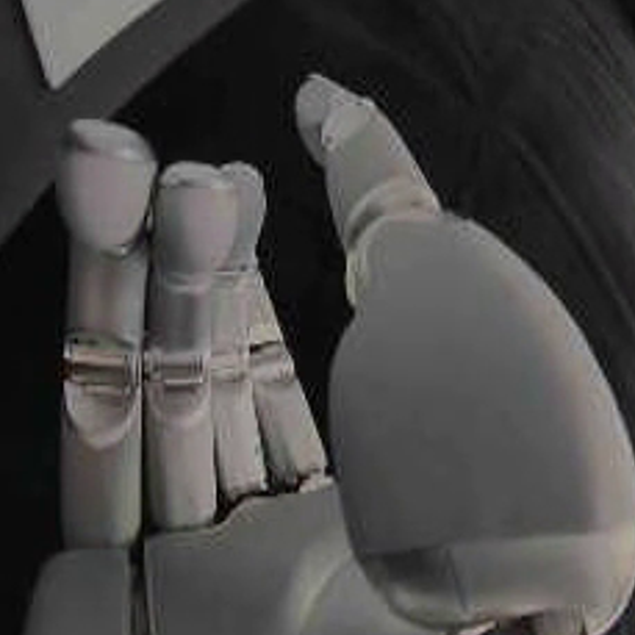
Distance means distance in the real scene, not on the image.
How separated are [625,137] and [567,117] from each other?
0.52 meters

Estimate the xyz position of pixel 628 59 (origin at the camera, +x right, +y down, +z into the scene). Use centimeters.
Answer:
(172.0, -110.1, 142.3)

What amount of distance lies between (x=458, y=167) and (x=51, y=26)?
866 millimetres

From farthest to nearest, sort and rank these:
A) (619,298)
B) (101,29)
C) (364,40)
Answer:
(619,298), (364,40), (101,29)

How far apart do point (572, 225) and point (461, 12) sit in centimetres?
62.9

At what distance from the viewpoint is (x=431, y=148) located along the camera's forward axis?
31.54 inches

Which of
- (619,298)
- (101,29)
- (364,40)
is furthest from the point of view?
(619,298)

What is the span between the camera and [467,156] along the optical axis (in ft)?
2.76

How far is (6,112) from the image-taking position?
12.1 cm

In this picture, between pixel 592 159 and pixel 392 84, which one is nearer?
pixel 392 84

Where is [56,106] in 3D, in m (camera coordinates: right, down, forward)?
(-0.133, -0.081, 0.150)

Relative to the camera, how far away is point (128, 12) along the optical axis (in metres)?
0.14

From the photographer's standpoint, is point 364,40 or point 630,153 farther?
point 630,153

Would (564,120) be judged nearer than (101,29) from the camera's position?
No

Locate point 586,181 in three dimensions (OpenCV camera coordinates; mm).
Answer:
(908, -350, 1029)

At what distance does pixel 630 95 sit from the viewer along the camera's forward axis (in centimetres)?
133.4

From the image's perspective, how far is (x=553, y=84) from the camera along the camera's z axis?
1051mm

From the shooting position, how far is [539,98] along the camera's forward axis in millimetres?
1001

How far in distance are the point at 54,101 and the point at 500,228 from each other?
2.984ft

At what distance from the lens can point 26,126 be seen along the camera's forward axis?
0.452ft

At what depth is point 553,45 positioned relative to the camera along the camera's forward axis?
1108 millimetres

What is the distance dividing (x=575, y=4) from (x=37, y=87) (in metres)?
2.11

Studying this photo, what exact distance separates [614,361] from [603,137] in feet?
2.38
